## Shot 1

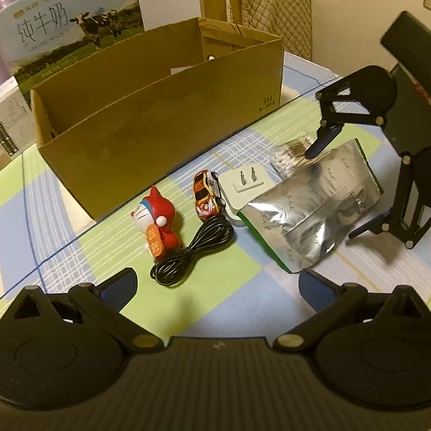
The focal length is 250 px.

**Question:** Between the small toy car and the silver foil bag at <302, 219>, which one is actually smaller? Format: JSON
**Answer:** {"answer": "small toy car"}

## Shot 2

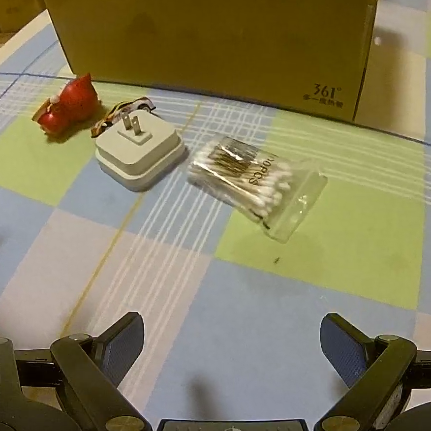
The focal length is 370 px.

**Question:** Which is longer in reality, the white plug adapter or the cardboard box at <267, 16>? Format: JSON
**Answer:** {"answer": "cardboard box"}

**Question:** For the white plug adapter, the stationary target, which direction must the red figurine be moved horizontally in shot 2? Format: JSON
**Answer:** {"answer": "right"}

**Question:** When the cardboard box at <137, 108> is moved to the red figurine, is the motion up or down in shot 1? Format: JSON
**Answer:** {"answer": "down"}

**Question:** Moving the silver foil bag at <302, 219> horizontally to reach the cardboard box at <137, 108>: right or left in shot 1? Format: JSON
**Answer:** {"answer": "left"}

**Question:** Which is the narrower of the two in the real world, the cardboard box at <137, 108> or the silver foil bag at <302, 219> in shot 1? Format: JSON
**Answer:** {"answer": "silver foil bag"}

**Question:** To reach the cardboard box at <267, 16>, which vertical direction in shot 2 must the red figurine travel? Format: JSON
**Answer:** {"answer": "up"}

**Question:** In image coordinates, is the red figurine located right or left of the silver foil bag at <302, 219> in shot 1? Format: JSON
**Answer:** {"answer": "left"}

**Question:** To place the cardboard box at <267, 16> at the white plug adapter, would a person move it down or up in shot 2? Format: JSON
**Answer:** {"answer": "down"}

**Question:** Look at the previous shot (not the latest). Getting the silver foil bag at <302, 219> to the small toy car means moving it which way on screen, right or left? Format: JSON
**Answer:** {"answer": "left"}

